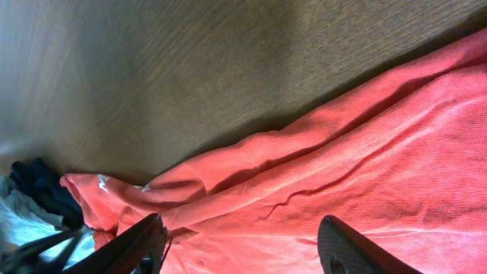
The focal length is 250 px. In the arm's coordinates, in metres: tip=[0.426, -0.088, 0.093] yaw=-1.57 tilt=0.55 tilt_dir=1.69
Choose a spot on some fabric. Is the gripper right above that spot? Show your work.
Fabric: at (376, 162)
Going straight down, the gripper lands at: (311, 137)
Offset right in the picture ≈ 0.040 m
Offset up in the picture ≈ -0.010 m
Picture right, in the arm's axes = (cos(yaw), sin(yaw)) = (cos(-1.57), sin(-1.57)) = (0.001, -1.000)
Picture up, in the arm's axes = (-sin(yaw), cos(yaw)) = (1.000, 0.001)
Move = offset right × picture right + offset up × picture up = 0.040 × (0.001, -1.000) + (-0.010) × (1.000, 0.001) = (-0.010, -0.040) m
Target = tip + move = (0.426, -0.088) + (-0.010, -0.040) = (0.416, -0.128) m
Length of the move = √((-0.010)² + (-0.040)²) = 0.041 m
Lined up (within 0.02 m)? 0.041 ≥ 0.02, so no
